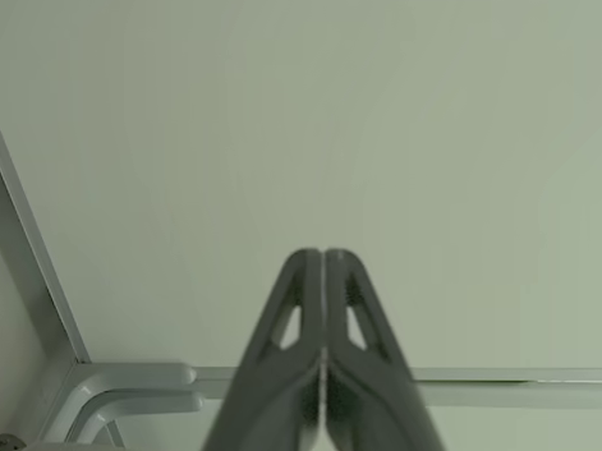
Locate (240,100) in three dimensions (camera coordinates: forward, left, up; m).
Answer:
(0.668, 0.063, 0.134)

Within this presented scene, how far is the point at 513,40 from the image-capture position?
60.4cm

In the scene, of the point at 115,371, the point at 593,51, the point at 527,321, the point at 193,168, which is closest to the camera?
the point at 593,51

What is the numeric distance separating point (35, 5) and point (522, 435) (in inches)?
32.64

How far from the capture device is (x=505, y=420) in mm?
873

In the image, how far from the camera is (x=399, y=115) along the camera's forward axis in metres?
0.66

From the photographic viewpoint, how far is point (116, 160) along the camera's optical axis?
71.8 centimetres

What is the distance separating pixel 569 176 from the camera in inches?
26.74

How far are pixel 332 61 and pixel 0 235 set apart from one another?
50.9 cm

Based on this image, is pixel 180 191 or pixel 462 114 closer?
pixel 462 114

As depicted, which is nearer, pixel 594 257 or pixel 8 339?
pixel 594 257

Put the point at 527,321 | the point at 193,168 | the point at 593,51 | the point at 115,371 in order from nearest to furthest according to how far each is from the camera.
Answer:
1. the point at 593,51
2. the point at 193,168
3. the point at 527,321
4. the point at 115,371

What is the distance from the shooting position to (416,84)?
64.1 cm

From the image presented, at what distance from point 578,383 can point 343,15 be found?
59.8cm

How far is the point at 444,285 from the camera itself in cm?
78.2

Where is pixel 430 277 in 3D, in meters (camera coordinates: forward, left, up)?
(0.777, -0.162, -0.065)

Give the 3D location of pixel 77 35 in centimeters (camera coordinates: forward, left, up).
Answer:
(64.2, 23.0, 19.7)

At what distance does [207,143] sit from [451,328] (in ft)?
1.31

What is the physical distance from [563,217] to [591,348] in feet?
0.72

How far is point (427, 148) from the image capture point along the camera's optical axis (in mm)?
679

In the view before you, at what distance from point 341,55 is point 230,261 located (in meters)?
0.30

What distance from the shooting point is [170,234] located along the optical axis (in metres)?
0.77

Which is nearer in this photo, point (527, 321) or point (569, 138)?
point (569, 138)
